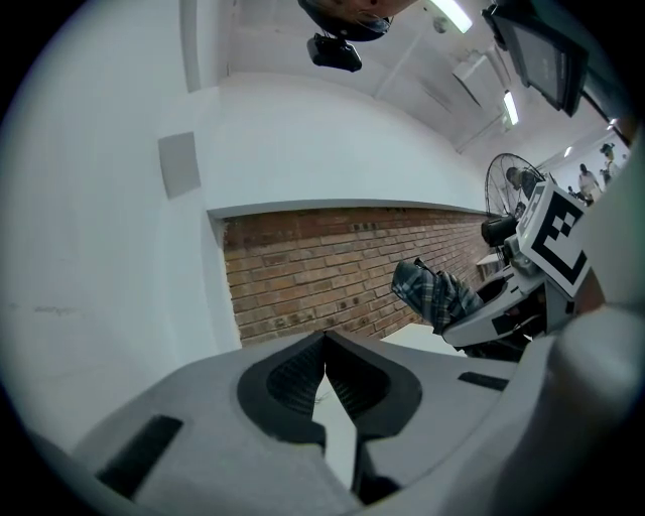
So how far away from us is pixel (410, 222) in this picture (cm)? 110.5 cm from the camera.
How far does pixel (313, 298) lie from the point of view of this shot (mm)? About 722 mm from the camera.
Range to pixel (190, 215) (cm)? Roughly 43.5 cm from the viewpoint.
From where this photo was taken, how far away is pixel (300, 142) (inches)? Maybe 29.0 in.
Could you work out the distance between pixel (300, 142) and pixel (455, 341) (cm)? They're about 100.5 cm apart.
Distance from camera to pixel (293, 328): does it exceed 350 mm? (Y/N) Y
